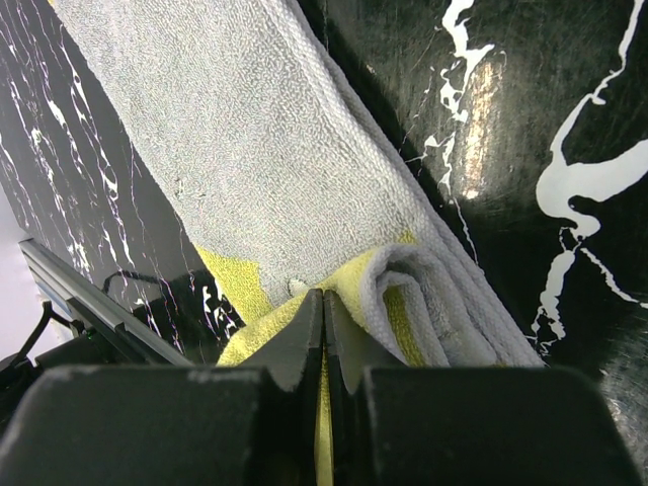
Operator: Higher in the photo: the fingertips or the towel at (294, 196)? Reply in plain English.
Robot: In the photo, the towel at (294, 196) appears higher than the fingertips.
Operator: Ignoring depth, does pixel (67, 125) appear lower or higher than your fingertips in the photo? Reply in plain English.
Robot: In the photo, pixel (67, 125) appears higher than the fingertips.
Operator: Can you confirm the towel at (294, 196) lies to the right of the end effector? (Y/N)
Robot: N
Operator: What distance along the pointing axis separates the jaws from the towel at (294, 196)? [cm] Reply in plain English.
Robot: Along the gripper's pointing direction, the towel at (294, 196) lies ahead of the fingertips by 3.5 centimeters.
